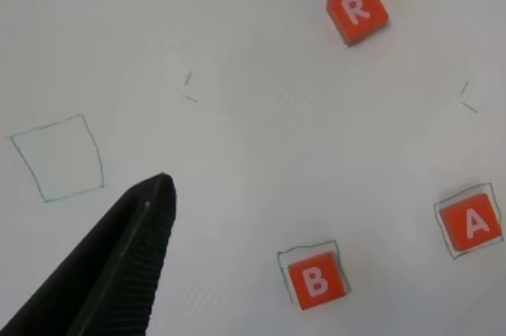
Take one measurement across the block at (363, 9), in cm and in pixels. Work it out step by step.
Physical size ~ 3.2 cm
Opposite edges: (335, 25), (379, 0)
Size in pixels = sqrt((379 - 335)**2 + (25 - 0)**2) = 51 px
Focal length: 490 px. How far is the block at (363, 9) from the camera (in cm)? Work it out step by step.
Depth = focal length * physical size / size in pixels = 490 * 3.2 / 51 = 30.7 cm
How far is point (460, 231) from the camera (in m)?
0.311
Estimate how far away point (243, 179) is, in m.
0.320
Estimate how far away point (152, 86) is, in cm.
31.9
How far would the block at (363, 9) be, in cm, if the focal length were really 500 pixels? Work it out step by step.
Depth = focal length * physical size / size in pixels = 500 * 3.2 / 51 = 31.4 cm
